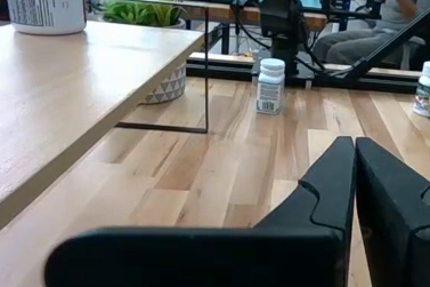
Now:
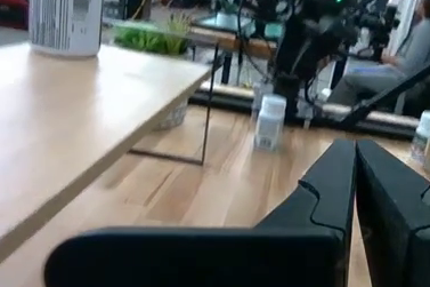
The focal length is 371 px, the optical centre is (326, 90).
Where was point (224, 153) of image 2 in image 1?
[228, 120]
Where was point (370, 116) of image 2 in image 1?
[371, 71]
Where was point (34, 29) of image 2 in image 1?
[14, 8]
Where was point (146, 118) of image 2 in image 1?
[138, 86]
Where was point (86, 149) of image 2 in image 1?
[76, 119]
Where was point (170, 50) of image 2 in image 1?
[161, 22]
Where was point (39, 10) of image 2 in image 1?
out of view
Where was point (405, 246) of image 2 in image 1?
on the gripper
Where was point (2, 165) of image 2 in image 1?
out of view
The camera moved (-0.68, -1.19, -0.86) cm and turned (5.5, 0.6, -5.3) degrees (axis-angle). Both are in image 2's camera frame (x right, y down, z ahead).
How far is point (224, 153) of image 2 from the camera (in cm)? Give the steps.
Same point in image 1: (228, 120)
Lens distortion: small
Without the rotation = (228, 120) rotated by (-5.5, -0.6, 5.3) degrees = (219, 147)
Shift in y = 147 - 153 = -6 px, too small to triangulate
Estimated depth ≈ 58.5 cm
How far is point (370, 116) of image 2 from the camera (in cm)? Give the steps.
Same point in image 1: (371, 71)
Lens distortion: small
Without the rotation = (371, 71) rotated by (-5.5, -0.6, 5.3) degrees = (367, 111)
Shift in y = 111 - 116 = -5 px, too small to triangulate
Estimated depth ≈ 85.3 cm
